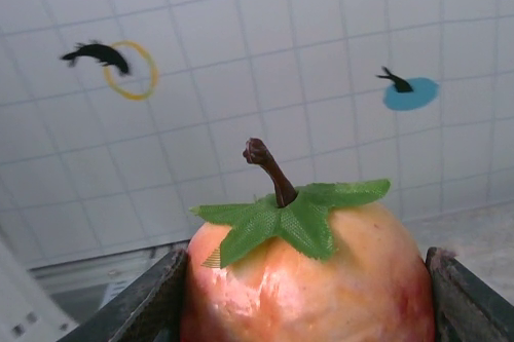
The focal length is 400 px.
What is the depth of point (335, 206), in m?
0.088
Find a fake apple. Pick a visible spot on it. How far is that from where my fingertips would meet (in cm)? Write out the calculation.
Where the fingertips would meet: at (307, 271), depth: about 9.5 cm
Fake apple: at (307, 278), depth: about 7.4 cm
Ahead = object depth - fingertip depth = 7.4 - 9.5 = -2.1 cm
Right of the fingertips: about 0.0 cm
Down from the fingertips: about -0.6 cm
Distance = sqrt(ahead^2 + right^2 + down^2) = sqrt((-2.1)^2 + 0.0^2 + (-0.6)^2) = 2.2 cm
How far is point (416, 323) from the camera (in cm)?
7.8
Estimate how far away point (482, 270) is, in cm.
52.2
